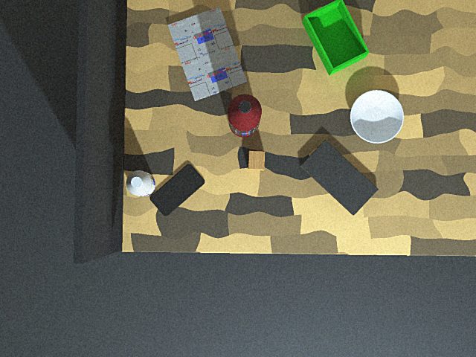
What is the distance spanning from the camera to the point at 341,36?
209.3 centimetres

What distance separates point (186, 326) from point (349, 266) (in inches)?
25.39

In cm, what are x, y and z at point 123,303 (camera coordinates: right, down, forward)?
(-42.3, 46.1, 266.8)

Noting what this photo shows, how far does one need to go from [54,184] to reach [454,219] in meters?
1.446

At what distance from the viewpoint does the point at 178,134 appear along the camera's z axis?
2.083 meters

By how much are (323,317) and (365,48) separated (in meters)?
1.089

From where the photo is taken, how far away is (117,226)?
223.3cm

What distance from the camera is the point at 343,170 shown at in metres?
2.052

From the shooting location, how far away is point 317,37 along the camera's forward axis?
202.3 cm

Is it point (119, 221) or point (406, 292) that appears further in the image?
point (406, 292)

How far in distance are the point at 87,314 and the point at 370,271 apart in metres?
1.059

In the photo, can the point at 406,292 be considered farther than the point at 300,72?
Yes

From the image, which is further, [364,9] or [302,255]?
[302,255]

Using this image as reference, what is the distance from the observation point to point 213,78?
207.8cm

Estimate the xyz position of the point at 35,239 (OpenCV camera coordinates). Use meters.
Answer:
(-0.753, 0.225, 2.678)

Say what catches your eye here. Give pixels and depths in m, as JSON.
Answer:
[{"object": "bottle", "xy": [140, 183], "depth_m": 1.932}, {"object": "book", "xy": [207, 53], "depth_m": 2.081}]

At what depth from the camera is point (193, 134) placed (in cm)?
208.3

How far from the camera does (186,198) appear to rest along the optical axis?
2.066m
